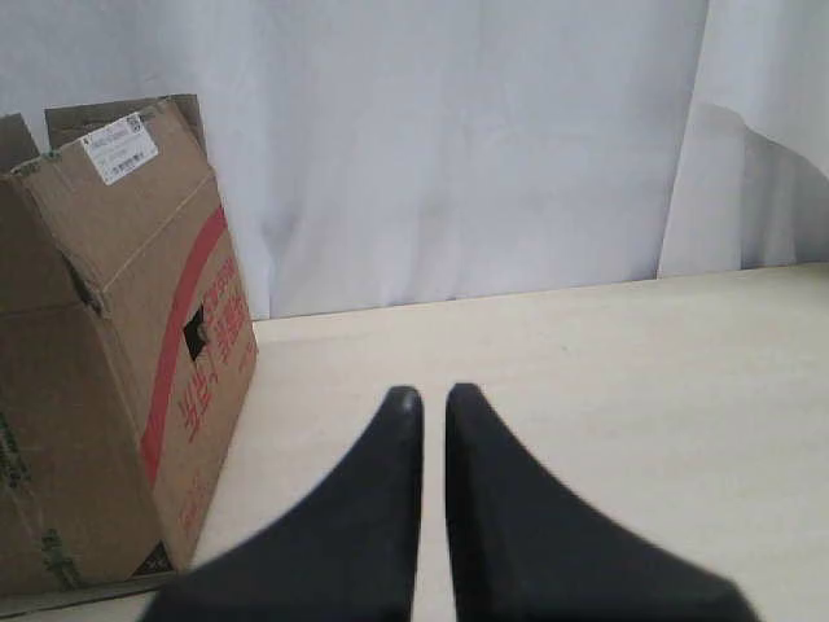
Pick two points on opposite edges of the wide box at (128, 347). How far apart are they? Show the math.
Actual span ~ 33.9 cm
Edge pixels: (128, 103), (128, 579)
Span in pixels = 579 - 103 = 476 px
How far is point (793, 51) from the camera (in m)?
0.627
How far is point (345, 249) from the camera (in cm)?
67.9
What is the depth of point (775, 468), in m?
0.418
